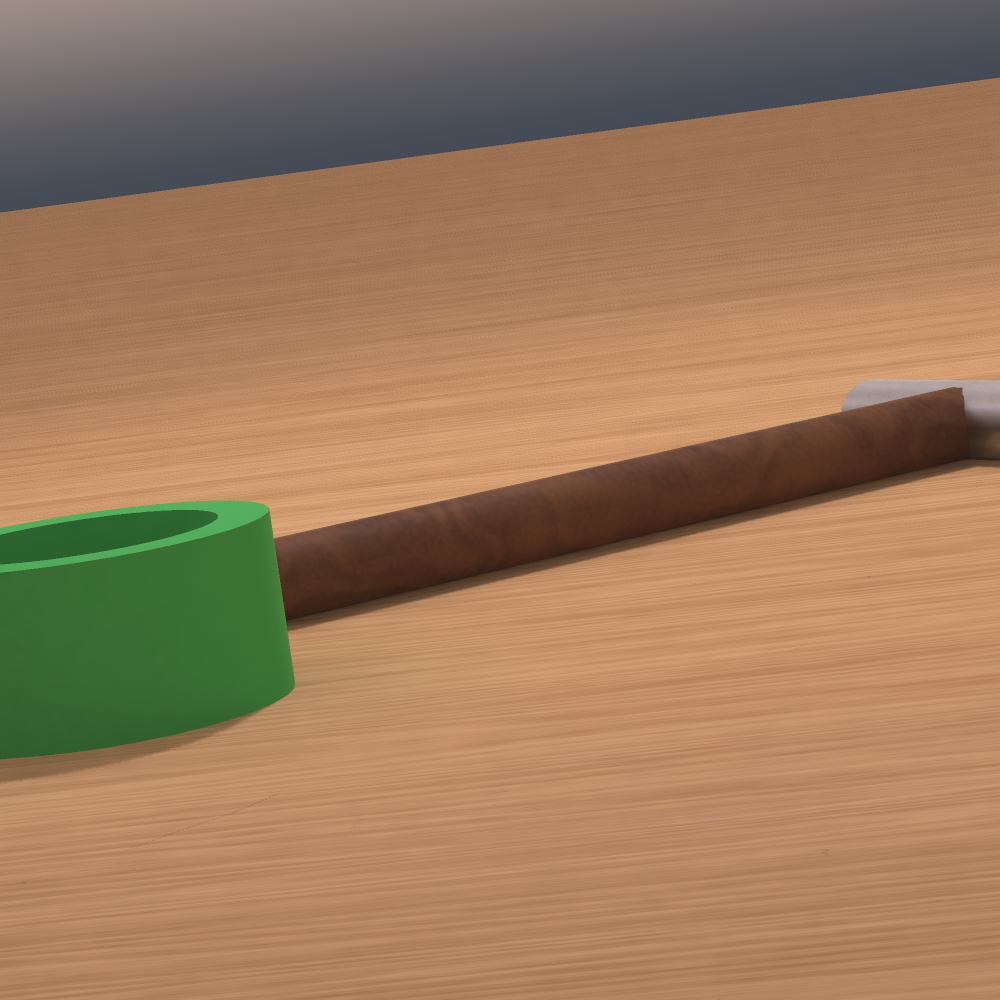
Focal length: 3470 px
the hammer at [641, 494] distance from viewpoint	43.1 in
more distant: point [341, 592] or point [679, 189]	Point [679, 189]
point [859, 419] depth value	45.2 in
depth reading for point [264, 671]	35.8 in
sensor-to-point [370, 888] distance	27.3 in
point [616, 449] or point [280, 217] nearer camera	Point [616, 449]
